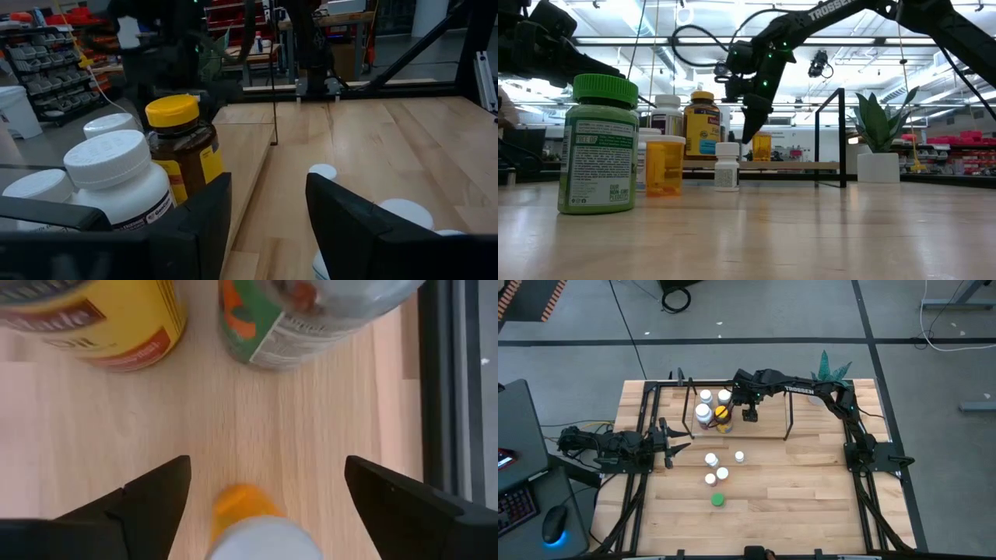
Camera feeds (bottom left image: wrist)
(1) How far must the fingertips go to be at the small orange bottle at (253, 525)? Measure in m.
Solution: 0.029 m
